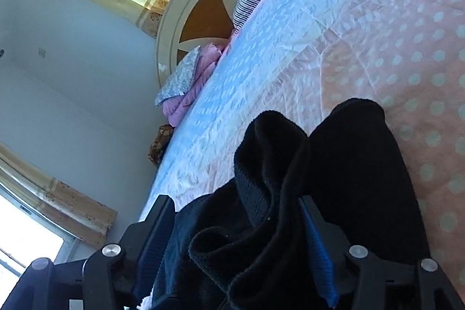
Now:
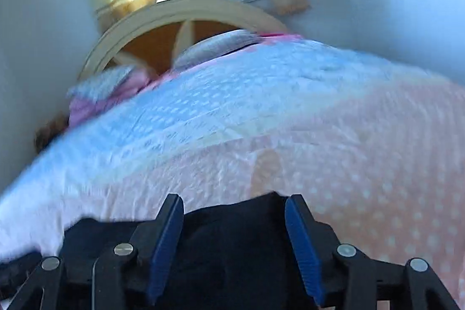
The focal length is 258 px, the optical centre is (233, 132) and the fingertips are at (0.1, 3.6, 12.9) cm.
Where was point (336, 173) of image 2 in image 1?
[414, 25]
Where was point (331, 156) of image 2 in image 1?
[402, 10]
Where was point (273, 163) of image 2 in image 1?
[344, 53]
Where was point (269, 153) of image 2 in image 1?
[338, 45]
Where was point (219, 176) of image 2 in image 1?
[296, 98]
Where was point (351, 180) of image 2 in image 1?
[435, 22]
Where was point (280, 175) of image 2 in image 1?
[355, 61]
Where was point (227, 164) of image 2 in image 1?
[301, 81]
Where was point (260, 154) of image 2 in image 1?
[328, 51]
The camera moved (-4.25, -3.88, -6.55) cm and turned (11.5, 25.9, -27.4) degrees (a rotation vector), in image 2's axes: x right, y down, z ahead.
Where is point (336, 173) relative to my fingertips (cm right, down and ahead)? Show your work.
In image 1: (414, 25)
Lens distortion: too large to triangulate
Depth by eye ≈ 27.7 cm
Right of the camera ≈ 11.8 cm
Down from the camera ≈ 4.7 cm
Offset = (right, down, depth) − fingertips = (11.8, 4.7, 27.7) − (0.1, 3.6, 12.9) = (11.7, 1.1, 14.8) cm
Between the fingers? no
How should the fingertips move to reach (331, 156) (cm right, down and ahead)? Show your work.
In image 1: (402, 10)
Lens distortion: too large to triangulate
Depth by eye ≈ 31.1 cm
Right of the camera ≈ 12.6 cm
Down from the camera ≈ 3.1 cm
Offset = (right, down, depth) − fingertips = (12.6, 3.1, 31.1) − (0.1, 3.6, 12.9) = (12.5, -0.5, 18.2) cm
Between the fingers? no
